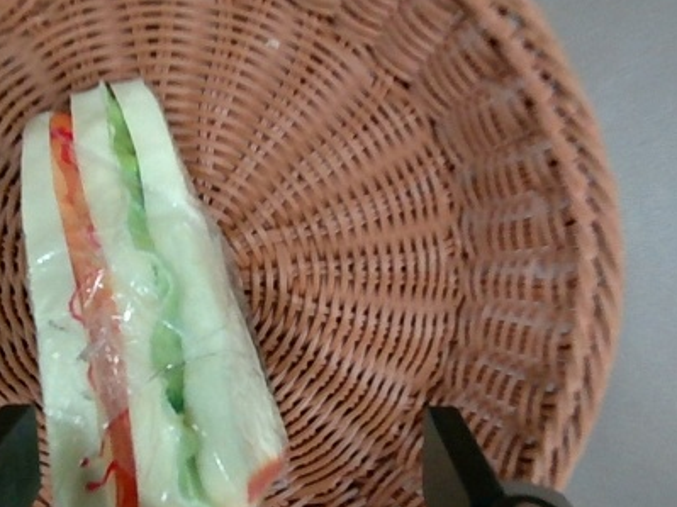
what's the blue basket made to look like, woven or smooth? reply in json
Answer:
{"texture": "woven", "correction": "the basket isn't blue, it's an orangey brown"}
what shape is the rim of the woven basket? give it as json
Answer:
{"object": "basket rim", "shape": "rounded"}
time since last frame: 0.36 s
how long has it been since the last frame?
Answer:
0.36 s
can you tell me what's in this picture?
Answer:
a plastic-wrapped sandwich with white bread and orange and green fillings lies in a brown woven basket on a grey surface, with dark gripper fingers at the bottom edge.
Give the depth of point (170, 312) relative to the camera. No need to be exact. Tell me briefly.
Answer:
Maybe 17cm.
